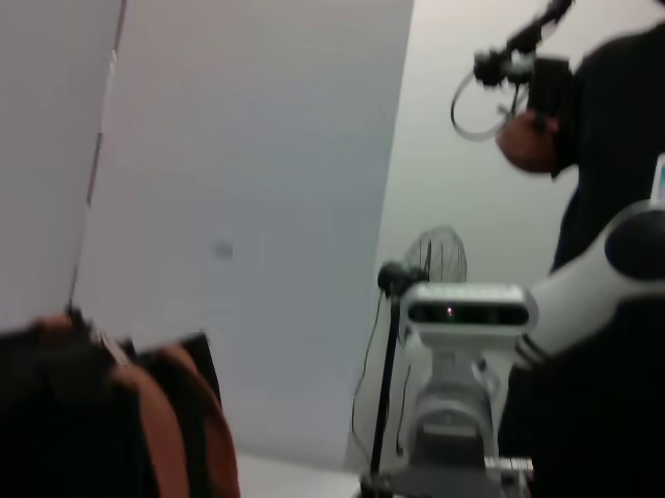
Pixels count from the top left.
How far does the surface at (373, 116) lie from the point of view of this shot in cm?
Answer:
Approx. 88.7cm.
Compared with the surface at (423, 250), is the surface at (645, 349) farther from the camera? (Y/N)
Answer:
N.
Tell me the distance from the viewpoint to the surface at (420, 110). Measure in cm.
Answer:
Approx. 257.5cm.
